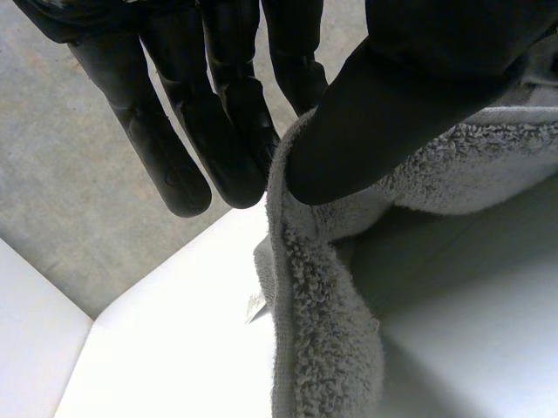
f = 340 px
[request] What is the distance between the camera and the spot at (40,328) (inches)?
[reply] 22.6
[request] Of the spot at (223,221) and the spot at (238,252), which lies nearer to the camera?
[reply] spot at (238,252)
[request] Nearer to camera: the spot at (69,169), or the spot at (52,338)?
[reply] spot at (52,338)
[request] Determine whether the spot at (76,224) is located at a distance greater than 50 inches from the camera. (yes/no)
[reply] No
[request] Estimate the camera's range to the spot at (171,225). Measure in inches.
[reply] 29.5
